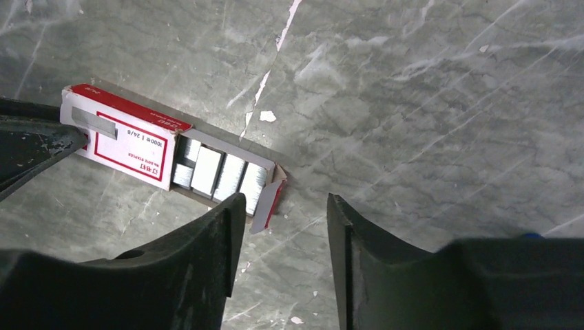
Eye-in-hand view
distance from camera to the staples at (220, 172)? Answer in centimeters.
Its depth is about 17.3 centimeters.
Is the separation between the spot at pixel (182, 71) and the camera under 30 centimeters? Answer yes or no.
Yes.
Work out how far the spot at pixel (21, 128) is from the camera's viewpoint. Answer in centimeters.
14.3 centimeters, roughly.
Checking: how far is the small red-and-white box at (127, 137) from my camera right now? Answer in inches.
The depth is 6.4 inches.
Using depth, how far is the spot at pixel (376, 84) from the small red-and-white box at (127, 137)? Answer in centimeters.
Roughly 13.4 centimeters in a straight line.
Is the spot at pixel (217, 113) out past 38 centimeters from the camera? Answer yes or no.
No.
